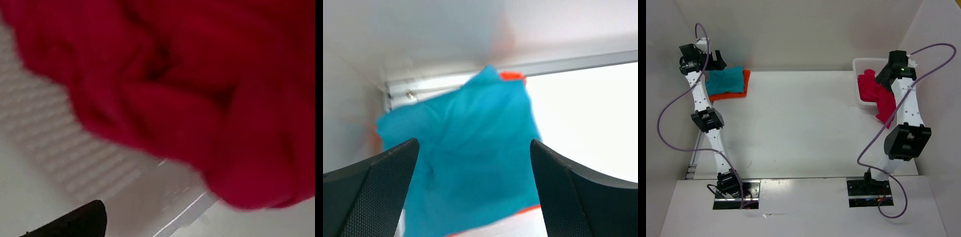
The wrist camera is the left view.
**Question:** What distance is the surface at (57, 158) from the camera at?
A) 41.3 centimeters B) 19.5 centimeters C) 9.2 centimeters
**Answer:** A) 41.3 centimeters

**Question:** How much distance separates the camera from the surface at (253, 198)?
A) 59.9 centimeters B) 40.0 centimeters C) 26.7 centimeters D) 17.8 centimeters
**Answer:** C) 26.7 centimeters

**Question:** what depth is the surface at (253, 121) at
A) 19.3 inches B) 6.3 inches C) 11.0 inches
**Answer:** C) 11.0 inches

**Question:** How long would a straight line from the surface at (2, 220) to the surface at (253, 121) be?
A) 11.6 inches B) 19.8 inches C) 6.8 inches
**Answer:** A) 11.6 inches

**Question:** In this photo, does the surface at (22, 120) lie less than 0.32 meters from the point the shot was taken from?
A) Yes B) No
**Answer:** B) No

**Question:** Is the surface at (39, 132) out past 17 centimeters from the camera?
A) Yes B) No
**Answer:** A) Yes

